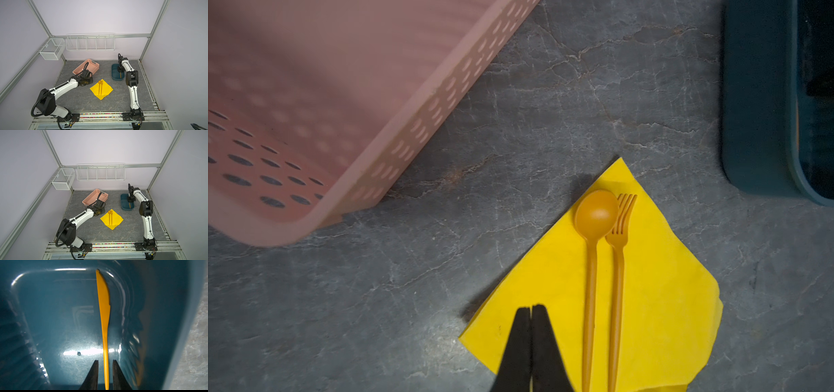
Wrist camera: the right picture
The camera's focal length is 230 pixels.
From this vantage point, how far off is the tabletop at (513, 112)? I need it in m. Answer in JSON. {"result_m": 0.196}
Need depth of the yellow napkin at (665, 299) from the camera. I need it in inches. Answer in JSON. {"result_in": 8.8}
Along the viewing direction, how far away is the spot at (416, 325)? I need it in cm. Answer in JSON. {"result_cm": 17.8}
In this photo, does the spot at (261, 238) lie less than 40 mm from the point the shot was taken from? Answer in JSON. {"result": false}
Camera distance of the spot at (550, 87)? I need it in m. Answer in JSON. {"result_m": 0.203}
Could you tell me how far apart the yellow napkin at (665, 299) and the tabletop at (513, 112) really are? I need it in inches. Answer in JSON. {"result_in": 8.7}
